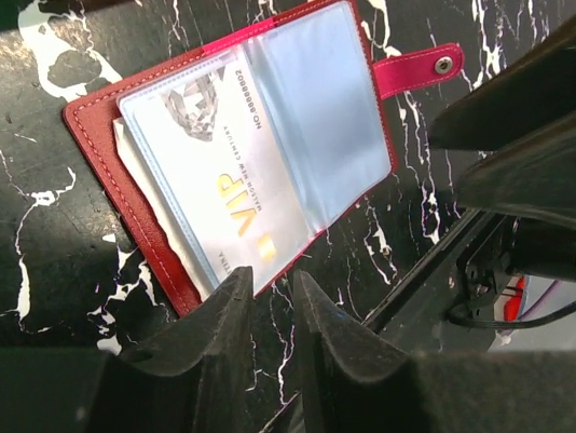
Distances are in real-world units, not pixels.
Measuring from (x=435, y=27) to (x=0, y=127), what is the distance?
26.7 cm

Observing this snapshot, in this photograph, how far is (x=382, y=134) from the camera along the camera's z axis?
240 millimetres

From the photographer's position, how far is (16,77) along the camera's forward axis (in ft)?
0.414

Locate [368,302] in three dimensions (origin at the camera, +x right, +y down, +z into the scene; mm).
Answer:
(50, 53, 261)

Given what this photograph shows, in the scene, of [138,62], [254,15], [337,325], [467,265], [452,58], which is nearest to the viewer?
[337,325]

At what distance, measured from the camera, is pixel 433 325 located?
12.90 inches

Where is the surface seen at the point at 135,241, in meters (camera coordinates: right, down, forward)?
(-0.057, 0.009, 0.156)

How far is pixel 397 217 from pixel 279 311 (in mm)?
110

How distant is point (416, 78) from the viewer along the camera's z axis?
0.247 meters

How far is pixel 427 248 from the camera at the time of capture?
307mm

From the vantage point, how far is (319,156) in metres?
0.205

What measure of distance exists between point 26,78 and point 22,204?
39mm

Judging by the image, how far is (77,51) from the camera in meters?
0.137

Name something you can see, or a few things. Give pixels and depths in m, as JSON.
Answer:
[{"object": "white VIP card", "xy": [220, 171], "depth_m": 0.166}, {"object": "pink snap strap", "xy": [420, 70], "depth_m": 0.245}]

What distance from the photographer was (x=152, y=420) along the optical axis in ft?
0.159

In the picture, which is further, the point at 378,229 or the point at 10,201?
the point at 378,229

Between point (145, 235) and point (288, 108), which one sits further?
point (288, 108)

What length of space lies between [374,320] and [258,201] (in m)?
0.137
